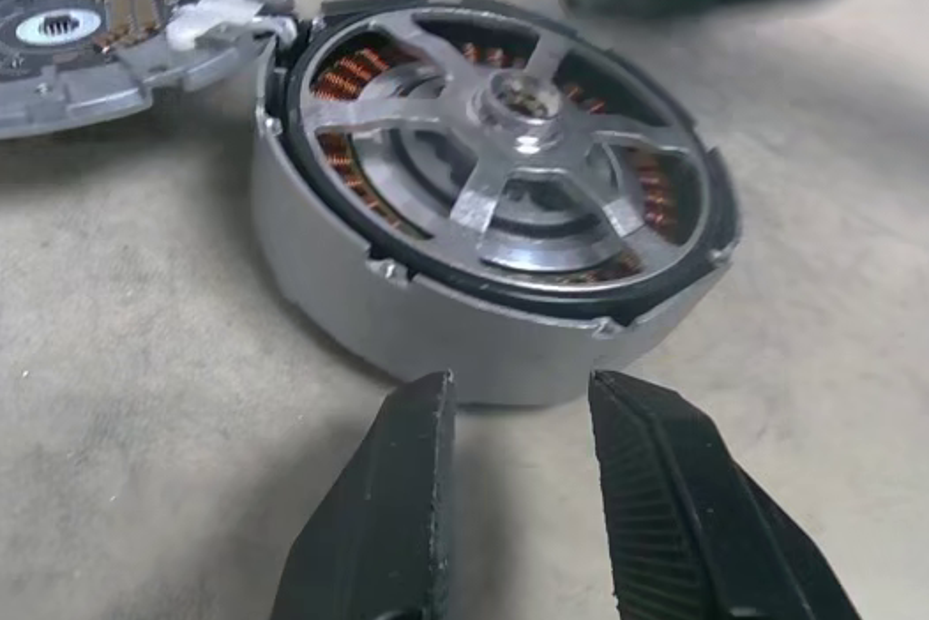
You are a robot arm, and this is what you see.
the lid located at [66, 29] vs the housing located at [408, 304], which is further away That's the lid.
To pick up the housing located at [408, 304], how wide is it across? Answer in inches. About 3.3 in, judging by the image.
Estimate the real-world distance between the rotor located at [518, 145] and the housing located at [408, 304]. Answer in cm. About 3.6 cm apart.
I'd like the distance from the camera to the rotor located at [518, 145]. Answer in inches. 4.6 in, roughly.
